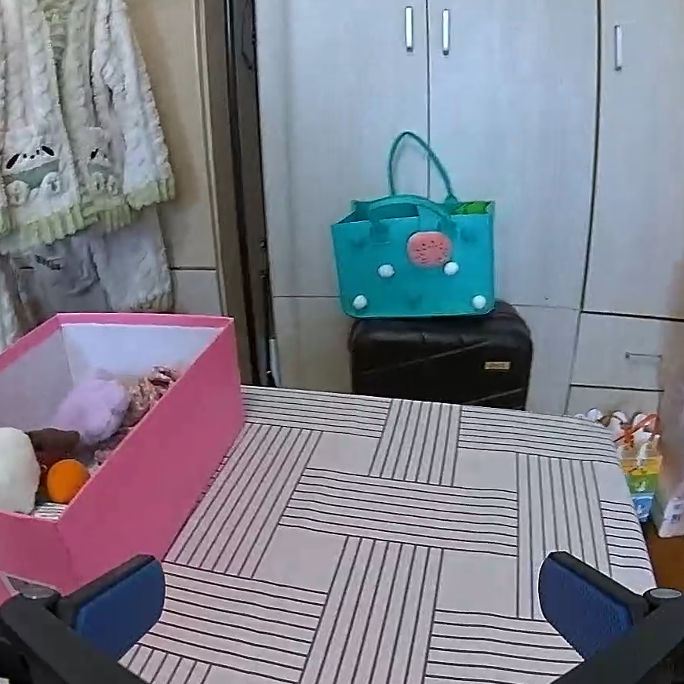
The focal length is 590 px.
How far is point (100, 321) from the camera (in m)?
0.51
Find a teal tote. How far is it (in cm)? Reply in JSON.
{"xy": [412, 253], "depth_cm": 97.6}
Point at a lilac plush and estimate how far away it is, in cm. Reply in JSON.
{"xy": [94, 398], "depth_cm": 46.1}
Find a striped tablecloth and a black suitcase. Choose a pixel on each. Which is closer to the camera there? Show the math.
Striped tablecloth: pixel (396, 512), depth: about 43.3 cm
Black suitcase: pixel (439, 355), depth: about 103.8 cm
Comparison: 43.3 < 103.8
Answer: striped tablecloth
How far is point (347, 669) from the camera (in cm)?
31.4
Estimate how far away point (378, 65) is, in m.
0.97
